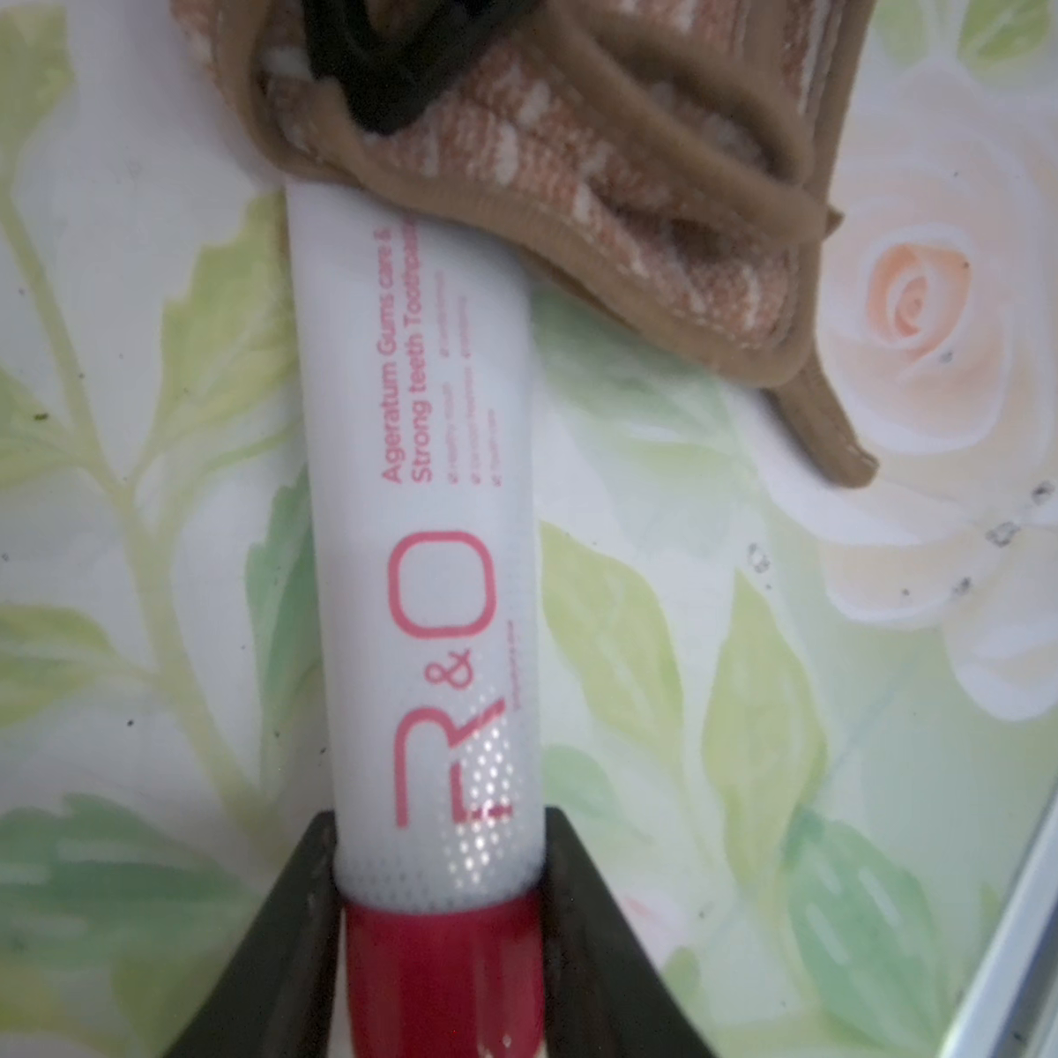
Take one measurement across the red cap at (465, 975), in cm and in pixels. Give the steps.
Physical span ≈ 2.7 cm
Opposite edges: (348, 982), (543, 972)
Span in pixels = sqrt((543 - 348)^2 + (982 - 972)^2) = 195 px
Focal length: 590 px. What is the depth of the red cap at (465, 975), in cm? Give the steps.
Depth = focal length * physical span / span in pixels = 590 * 2.7 / 195 = 8.2 cm
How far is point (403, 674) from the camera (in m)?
0.08
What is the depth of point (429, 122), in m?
0.09
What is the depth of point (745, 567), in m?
0.12
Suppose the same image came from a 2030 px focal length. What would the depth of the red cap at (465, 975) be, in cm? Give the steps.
Depth = focal length * physical span / span in pixels = 2030 * 2.7 / 195 = 28.1 cm
